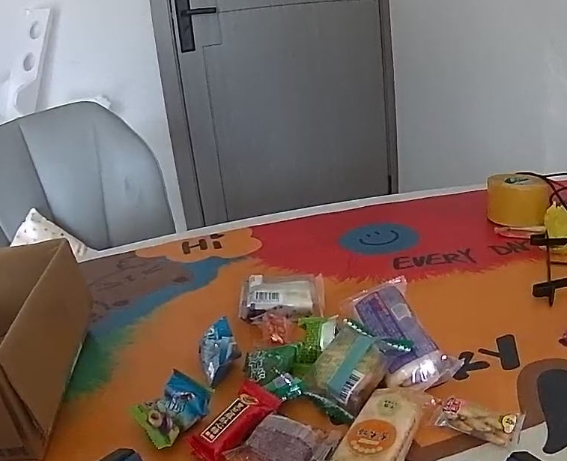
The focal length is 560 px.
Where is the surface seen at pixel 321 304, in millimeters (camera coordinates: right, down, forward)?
(36, 69, 522)

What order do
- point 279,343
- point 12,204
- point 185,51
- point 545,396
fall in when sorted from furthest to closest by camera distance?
point 185,51
point 12,204
point 279,343
point 545,396

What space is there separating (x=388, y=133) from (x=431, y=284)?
178.3 cm

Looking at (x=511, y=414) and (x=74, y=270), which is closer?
(x=511, y=414)

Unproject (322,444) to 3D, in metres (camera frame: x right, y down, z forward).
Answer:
(0.025, 0.139, 0.347)

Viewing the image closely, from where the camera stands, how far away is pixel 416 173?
6.875 ft

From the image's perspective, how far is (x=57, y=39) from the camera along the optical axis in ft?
6.20

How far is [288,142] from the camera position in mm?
2206

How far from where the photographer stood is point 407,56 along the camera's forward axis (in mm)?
1962

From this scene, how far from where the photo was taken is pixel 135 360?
1.609 ft

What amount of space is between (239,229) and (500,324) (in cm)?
38.6

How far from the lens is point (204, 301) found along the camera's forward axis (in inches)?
22.64

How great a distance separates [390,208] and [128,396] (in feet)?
1.48

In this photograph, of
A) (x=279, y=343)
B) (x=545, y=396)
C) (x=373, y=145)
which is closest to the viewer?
(x=545, y=396)

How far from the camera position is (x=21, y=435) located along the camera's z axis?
35.8cm

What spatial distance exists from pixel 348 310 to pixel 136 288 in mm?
252

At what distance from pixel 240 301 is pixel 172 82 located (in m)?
1.67

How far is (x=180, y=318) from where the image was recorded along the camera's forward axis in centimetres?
55.0

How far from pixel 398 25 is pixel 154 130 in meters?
1.00

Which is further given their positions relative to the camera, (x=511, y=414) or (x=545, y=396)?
(x=545, y=396)

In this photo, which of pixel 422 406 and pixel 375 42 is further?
pixel 375 42

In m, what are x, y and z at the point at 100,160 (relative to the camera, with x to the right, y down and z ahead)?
(-0.387, -0.158, 1.145)

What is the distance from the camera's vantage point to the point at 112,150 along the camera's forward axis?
1.14 metres
